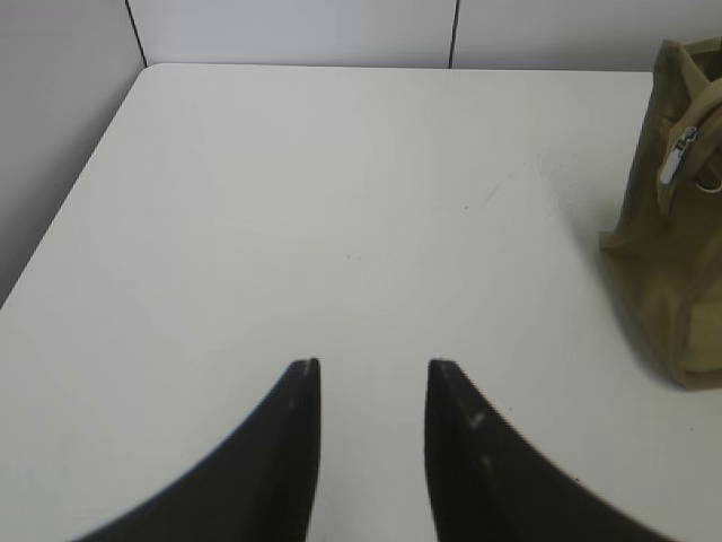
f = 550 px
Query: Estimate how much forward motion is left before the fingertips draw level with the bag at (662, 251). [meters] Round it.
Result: Close to 0.29 m.
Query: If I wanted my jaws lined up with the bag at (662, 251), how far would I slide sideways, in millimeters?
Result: My estimate is 221 mm to the right.
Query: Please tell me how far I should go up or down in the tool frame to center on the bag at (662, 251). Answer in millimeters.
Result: Go 74 mm down.
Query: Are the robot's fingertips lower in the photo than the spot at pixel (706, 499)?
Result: No.
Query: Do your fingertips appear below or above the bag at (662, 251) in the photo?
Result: The fingertips appear below the bag at (662, 251) in the photo.
